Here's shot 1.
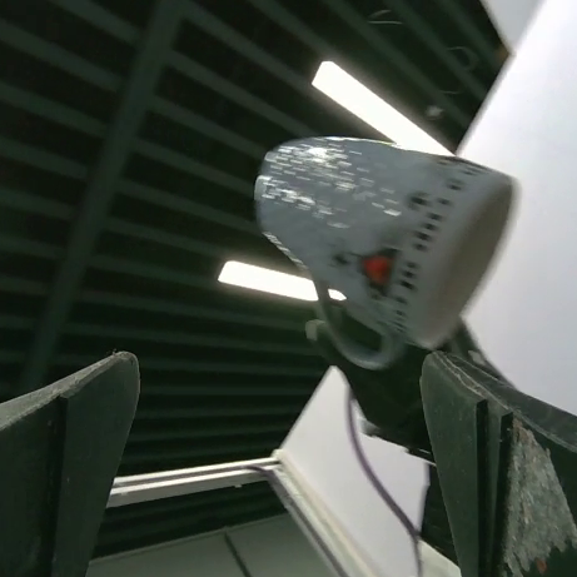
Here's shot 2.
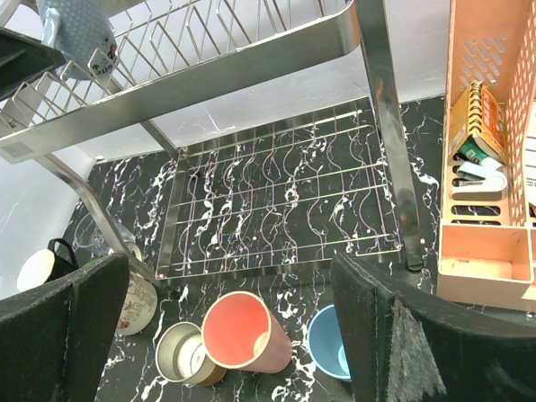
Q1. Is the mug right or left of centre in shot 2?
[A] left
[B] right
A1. A

